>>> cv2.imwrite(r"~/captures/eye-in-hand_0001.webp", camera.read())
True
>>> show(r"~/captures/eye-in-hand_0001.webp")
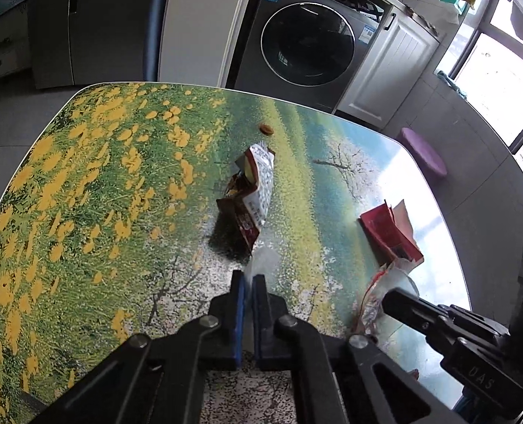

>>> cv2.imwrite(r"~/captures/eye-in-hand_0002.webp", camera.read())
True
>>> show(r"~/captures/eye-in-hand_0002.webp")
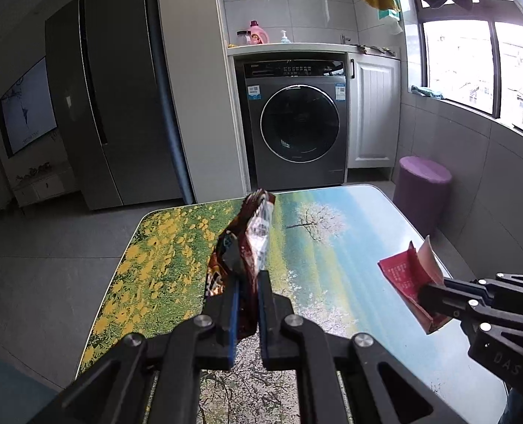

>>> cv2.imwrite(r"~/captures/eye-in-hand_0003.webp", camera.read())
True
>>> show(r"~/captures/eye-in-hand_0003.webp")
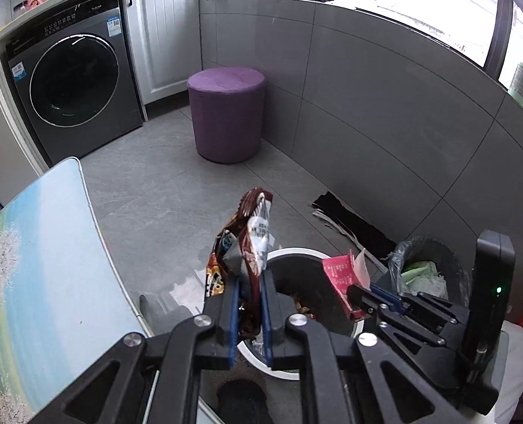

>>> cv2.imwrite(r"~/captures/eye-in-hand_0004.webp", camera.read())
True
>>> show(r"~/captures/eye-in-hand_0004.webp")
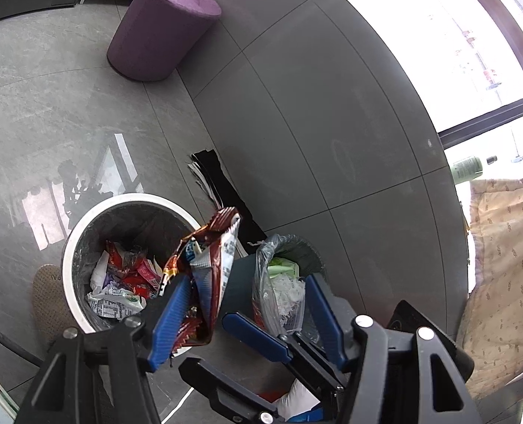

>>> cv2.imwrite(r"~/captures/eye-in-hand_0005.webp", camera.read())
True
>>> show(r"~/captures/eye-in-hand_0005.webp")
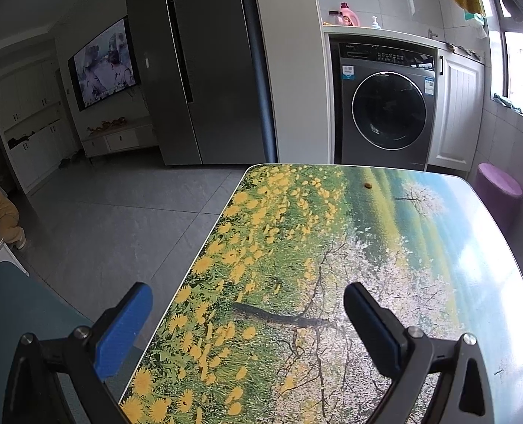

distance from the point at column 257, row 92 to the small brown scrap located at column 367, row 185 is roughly 40.2 inches
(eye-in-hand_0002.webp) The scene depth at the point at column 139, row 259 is 15.0 inches.
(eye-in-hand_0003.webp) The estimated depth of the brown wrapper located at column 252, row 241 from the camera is 4.5 inches.
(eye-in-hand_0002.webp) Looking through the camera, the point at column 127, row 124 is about 45.1 inches away.
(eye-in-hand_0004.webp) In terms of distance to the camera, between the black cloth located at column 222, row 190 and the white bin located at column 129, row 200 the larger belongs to the black cloth.
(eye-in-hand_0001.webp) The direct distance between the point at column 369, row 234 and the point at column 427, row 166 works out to 32.3 inches.
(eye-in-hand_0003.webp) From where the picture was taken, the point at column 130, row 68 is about 33.0 inches away.
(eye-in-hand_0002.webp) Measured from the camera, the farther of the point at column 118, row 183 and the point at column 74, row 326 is the point at column 118, row 183.
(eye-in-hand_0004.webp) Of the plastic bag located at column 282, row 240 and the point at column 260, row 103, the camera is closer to the plastic bag located at column 282, row 240.
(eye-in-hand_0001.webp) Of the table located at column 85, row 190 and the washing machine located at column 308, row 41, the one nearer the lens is the table.
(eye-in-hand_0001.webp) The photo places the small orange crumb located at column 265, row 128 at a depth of 9.8 inches.
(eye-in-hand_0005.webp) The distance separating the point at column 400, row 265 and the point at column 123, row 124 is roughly 111.9 inches.
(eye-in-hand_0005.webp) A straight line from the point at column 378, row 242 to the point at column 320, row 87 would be 41.6 inches long.
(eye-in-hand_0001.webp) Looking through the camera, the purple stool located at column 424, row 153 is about 31.3 inches away.
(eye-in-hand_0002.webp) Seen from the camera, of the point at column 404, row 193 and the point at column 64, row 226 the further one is the point at column 64, row 226.
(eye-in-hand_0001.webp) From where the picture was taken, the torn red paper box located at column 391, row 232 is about 7.5 inches away.
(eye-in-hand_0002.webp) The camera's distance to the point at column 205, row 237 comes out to 16.6 inches.
